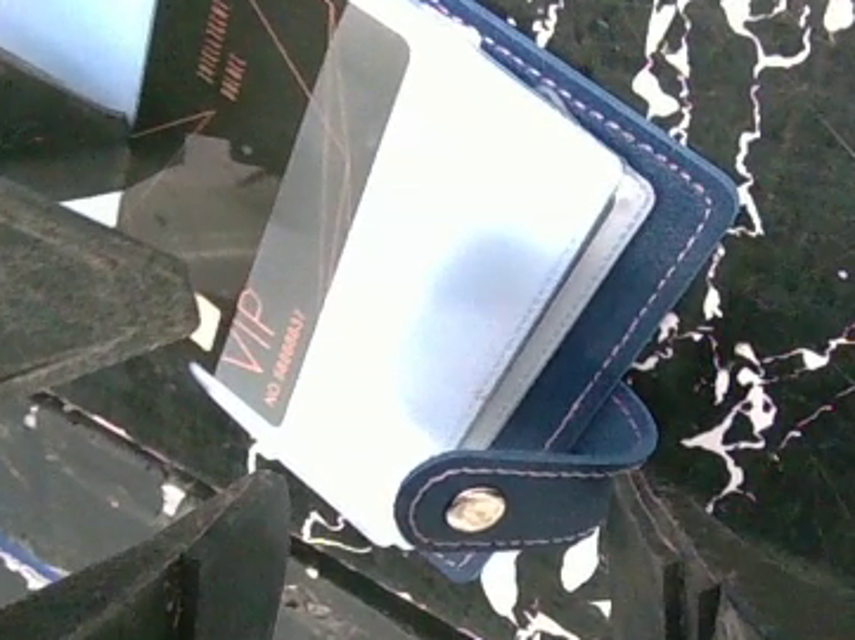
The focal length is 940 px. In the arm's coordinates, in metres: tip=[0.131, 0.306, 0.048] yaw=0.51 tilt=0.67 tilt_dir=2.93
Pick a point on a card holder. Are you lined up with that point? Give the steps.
Card holder: pixel (529, 491)
Spot straight below the gripper: (446, 488)
Gap right in the picture ≈ 0.012 m
Gap up in the picture ≈ 0.000 m
Picture right, in the arm's axes = (cos(yaw), sin(yaw)) = (cos(0.51), sin(0.51)) = (0.873, 0.488)
Picture up, in the arm's axes = (-sin(yaw), cos(yaw)) = (-0.488, 0.873)
Move = gap right × picture right + gap up × picture up = 0.012 × (0.873, 0.488) + 0.000 × (-0.488, 0.873) = (0.010, 0.006) m
Target = tip + move = (0.131, 0.306) + (0.010, 0.006) = (0.141, 0.312) m
Distance to move = √(0.010² + 0.006²) = 0.012 m
Lined up (within 0.02 m)? 0.012 < 0.02, so yes
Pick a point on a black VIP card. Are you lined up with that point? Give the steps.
Black VIP card: pixel (271, 79)
Spot straight below the gripper: (446, 488)
Gap right in the picture ≈ -0.048 m
Gap up in the picture ≈ 0.057 m
Picture right, in the arm's axes = (cos(yaw), sin(yaw)) = (cos(0.51), sin(0.51)) = (0.873, 0.488)
Picture up, in the arm's axes = (-sin(yaw), cos(yaw)) = (-0.488, 0.873)
Move = gap right × picture right + gap up × picture up = -0.048 × (0.873, 0.488) + 0.057 × (-0.488, 0.873) = (-0.070, 0.026) m
Target = tip + move = (0.131, 0.306) + (-0.070, 0.026) = (0.061, 0.332) m
Distance to move = √((-0.070)² + 0.026²) = 0.075 m
Lined up (within 0.02 m)? 0.075 ≥ 0.02, so no
